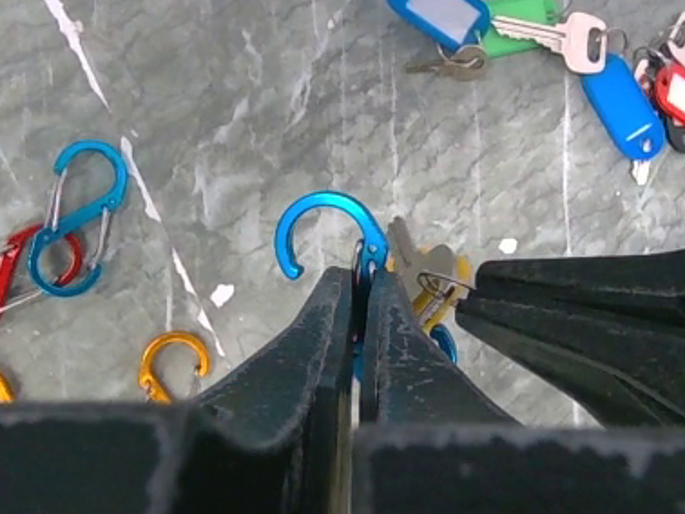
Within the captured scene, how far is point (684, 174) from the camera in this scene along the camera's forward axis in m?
0.297

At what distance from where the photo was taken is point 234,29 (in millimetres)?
248

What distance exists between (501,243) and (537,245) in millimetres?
16

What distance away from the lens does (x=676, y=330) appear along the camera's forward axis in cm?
10.5

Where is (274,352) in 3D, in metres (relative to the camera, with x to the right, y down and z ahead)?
(-0.009, 0.013, 0.099)

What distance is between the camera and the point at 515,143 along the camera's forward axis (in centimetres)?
27.7

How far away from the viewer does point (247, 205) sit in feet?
0.836

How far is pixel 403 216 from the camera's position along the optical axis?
269 mm

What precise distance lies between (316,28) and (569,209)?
125 mm

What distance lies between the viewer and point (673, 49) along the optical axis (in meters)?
0.285

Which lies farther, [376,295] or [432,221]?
[432,221]

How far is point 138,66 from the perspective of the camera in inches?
9.54

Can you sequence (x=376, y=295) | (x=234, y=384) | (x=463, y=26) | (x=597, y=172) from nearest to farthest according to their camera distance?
1. (x=234, y=384)
2. (x=376, y=295)
3. (x=463, y=26)
4. (x=597, y=172)

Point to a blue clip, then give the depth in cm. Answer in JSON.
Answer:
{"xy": [321, 227], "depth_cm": 26.2}

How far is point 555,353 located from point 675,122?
0.214 metres

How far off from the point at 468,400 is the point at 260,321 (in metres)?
0.184

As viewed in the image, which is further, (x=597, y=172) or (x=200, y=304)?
(x=597, y=172)

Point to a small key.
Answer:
(421, 268)

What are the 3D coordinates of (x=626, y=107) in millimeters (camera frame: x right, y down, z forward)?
(117, -62, 281)
